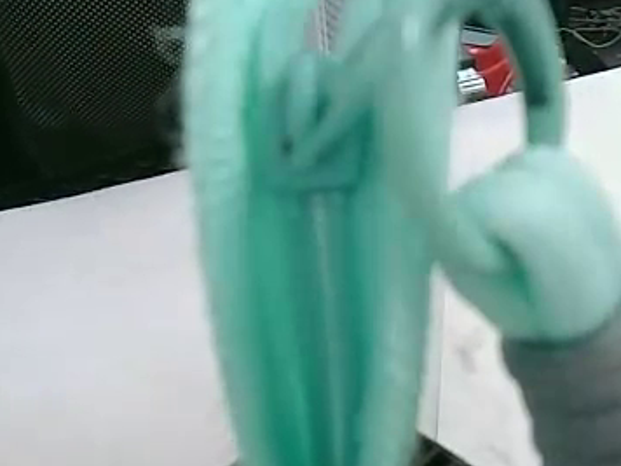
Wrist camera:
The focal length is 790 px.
[request] From this vantage point, how far off is the point at [75, 414]?
[reply] About 31.7 cm.
[request] Tell me the distance from the viewpoint to the point at [192, 325].
[reply] About 34.6 cm.
[request] Please compare the point at [578, 91] and the point at [494, 390] and say which is nearer to the camera.
[reply] The point at [494, 390].
[request] How far would I have to move to get from the point at [461, 397] to the point at [456, 339] in a straight line?
[reply] About 3.1 cm.
[request] Please compute the straight-line distance between the point at [578, 91] and the point at [81, 461].
[reply] About 33.2 cm.
